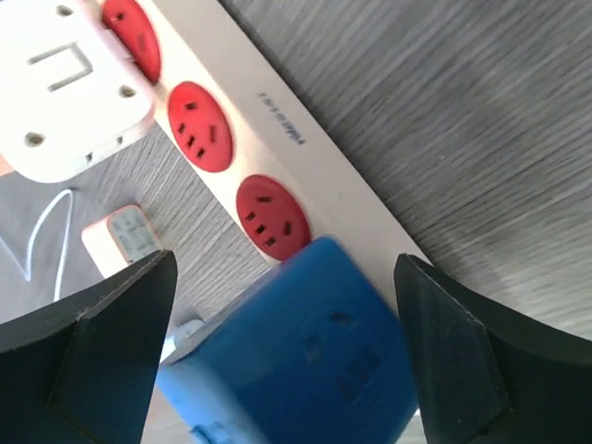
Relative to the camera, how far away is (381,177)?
0.563 ft

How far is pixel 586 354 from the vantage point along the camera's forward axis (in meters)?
0.07

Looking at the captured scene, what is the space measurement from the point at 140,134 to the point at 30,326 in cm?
10.1

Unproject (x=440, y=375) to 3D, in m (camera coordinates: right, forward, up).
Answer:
(0.033, 0.104, -0.035)

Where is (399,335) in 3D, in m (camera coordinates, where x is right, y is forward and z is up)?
(0.033, 0.146, -0.036)

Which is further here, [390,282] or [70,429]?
[390,282]

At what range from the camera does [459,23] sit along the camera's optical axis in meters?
0.13

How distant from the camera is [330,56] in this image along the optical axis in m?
0.16

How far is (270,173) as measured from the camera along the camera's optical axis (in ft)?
0.53

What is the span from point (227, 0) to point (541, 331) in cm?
16.1

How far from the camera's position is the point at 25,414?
66 mm

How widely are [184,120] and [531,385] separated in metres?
0.14

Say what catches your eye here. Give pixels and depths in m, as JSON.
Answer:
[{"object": "white adapter", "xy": [39, 81], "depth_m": 0.151}, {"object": "plug", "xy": [302, 380], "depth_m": 0.125}, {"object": "strip", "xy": [302, 150], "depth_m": 0.161}]

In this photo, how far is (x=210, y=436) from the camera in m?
0.12

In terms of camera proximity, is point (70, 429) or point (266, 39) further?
point (266, 39)

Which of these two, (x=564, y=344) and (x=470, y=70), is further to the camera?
(x=470, y=70)

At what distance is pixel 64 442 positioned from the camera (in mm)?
79

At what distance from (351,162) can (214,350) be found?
9.2 cm
